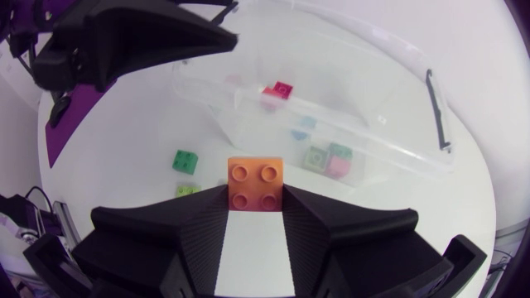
Q: will need to grip the orange brick, how wide is it
Answer in a sentence.
A: My estimate is 3 centimeters.
Q: Give me the range from the camera to the orange brick. Answer in a sentence.
A: I'd say 10 centimeters.
